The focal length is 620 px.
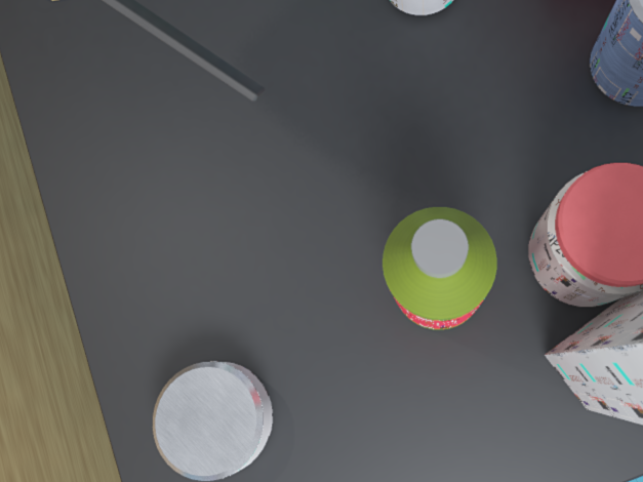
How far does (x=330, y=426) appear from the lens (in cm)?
47.8

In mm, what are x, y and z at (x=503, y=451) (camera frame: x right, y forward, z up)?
(134, 452, -156)

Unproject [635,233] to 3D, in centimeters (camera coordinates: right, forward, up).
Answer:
(18.8, 36.1, 0.5)

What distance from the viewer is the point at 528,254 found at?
0.470 m

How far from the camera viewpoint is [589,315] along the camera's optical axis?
46.0cm

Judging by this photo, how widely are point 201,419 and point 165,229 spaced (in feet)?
0.543

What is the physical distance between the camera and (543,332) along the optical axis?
1.520 ft

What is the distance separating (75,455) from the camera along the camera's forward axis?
77.3 cm

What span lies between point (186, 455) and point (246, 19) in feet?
1.218

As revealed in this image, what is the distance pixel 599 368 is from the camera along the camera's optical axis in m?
0.332

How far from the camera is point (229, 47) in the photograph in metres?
0.559

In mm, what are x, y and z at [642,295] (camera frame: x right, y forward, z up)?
(203, 382, -35)

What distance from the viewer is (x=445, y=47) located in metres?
0.523

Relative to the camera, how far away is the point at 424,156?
0.508 meters

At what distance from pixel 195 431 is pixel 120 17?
379 millimetres
